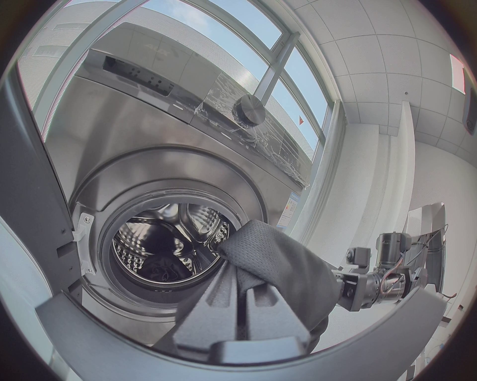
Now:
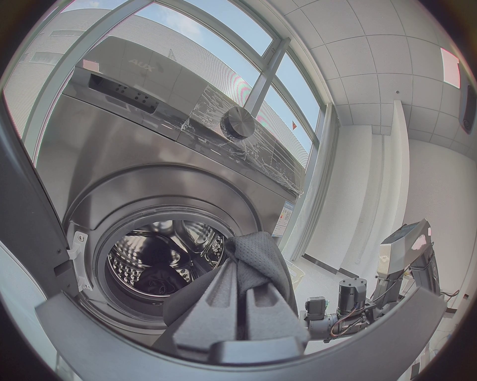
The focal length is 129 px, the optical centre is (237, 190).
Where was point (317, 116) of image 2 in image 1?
[324, 113]
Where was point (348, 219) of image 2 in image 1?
[350, 218]
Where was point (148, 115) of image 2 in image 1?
[162, 97]
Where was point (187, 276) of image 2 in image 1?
[190, 265]
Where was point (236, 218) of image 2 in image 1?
[243, 205]
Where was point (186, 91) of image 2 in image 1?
[199, 76]
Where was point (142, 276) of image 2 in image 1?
[145, 264]
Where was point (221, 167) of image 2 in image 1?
[231, 152]
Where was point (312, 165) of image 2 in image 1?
[317, 161]
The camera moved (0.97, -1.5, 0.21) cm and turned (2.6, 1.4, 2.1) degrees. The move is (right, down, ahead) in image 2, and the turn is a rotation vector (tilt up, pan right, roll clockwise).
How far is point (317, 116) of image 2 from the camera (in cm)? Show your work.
Match in image 1: (324, 113)
Lens distortion: too large to triangulate
Depth by eye ≈ 200.0 cm
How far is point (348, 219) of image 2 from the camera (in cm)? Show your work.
Match in image 1: (350, 218)
Lens distortion: too large to triangulate
Depth by eye ≈ 173.2 cm
